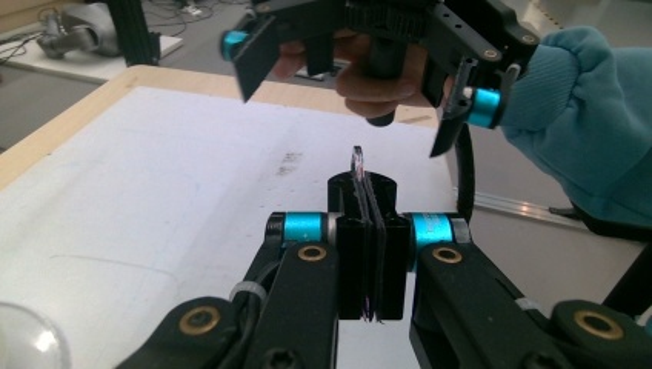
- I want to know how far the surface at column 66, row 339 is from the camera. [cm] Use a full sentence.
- The surface at column 66, row 339 sits 25.6 centimeters from the camera.
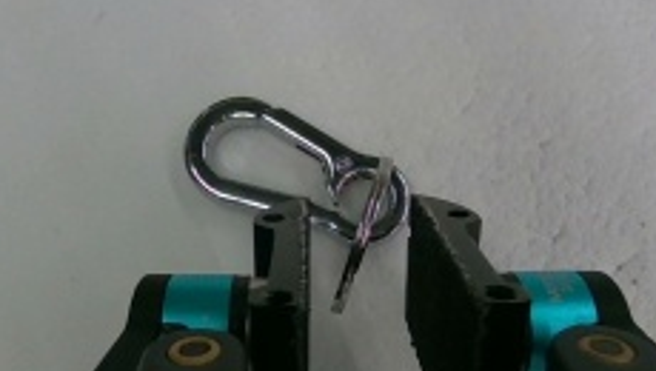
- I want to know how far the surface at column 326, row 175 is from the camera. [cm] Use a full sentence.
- The surface at column 326, row 175 sits 13.1 centimeters from the camera.
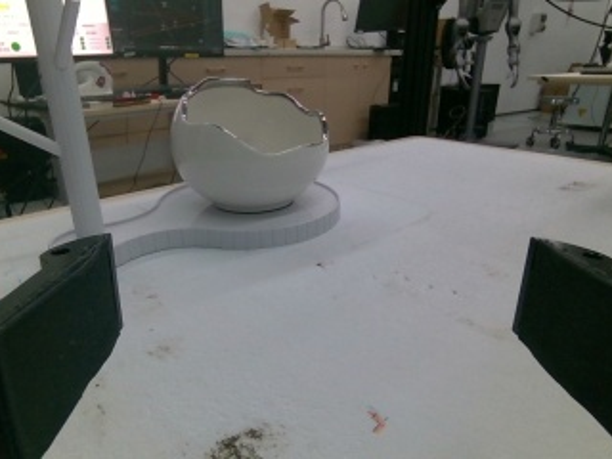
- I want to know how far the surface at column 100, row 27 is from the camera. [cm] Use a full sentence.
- The surface at column 100, row 27 sits 151.3 centimeters from the camera.
